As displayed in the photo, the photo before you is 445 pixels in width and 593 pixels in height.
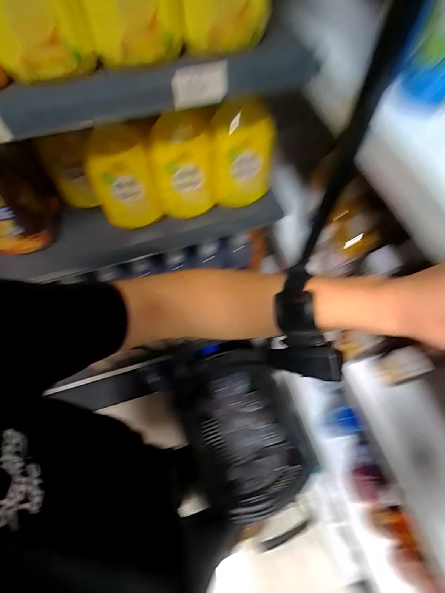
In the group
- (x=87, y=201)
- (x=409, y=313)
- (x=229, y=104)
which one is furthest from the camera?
(x=87, y=201)

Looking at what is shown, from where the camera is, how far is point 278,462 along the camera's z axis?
106.5cm

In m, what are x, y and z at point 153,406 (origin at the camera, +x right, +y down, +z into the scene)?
(-0.261, 0.417, 1.144)

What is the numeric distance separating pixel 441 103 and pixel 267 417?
103.7 centimetres

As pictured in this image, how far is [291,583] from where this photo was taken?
1083mm

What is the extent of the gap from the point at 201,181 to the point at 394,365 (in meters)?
0.440

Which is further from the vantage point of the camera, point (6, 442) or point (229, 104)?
point (229, 104)

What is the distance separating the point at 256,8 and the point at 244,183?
0.737 feet

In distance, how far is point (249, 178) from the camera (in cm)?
51.5

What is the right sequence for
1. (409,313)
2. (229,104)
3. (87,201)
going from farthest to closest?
(87,201)
(229,104)
(409,313)

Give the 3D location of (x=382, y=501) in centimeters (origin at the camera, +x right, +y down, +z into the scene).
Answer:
(35.0, 44.8, 66.0)

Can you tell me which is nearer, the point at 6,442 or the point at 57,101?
the point at 6,442

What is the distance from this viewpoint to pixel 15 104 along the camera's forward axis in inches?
12.00

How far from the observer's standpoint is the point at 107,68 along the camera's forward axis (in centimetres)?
32.7

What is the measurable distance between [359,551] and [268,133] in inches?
49.71

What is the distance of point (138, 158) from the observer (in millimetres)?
418

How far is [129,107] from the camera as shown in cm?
32.9

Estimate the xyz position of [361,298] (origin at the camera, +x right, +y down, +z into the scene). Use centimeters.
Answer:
(10.7, 0.2, 23.2)

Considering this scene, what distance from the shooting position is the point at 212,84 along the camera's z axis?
0.334 metres

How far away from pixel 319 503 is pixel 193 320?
3.800 feet

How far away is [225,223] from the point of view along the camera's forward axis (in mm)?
537

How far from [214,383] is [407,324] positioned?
3.335ft
